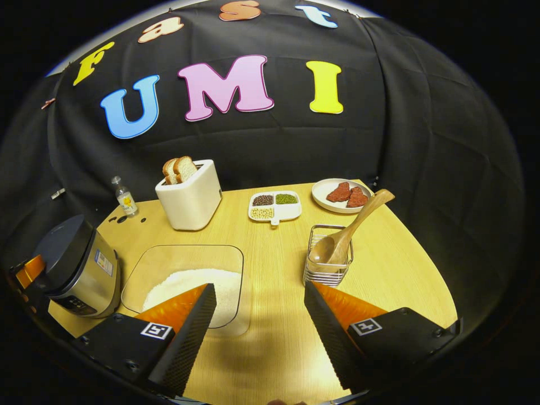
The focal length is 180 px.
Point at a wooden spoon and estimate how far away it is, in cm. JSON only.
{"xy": [330, 249], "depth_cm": 27.8}
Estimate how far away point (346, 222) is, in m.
0.452
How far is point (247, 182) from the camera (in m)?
0.788
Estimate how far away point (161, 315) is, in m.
0.080
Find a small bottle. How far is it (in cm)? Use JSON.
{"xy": [125, 198], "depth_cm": 58.0}
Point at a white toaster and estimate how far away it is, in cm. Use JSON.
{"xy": [190, 198], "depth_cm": 45.2}
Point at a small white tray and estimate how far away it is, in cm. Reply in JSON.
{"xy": [287, 211], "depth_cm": 51.7}
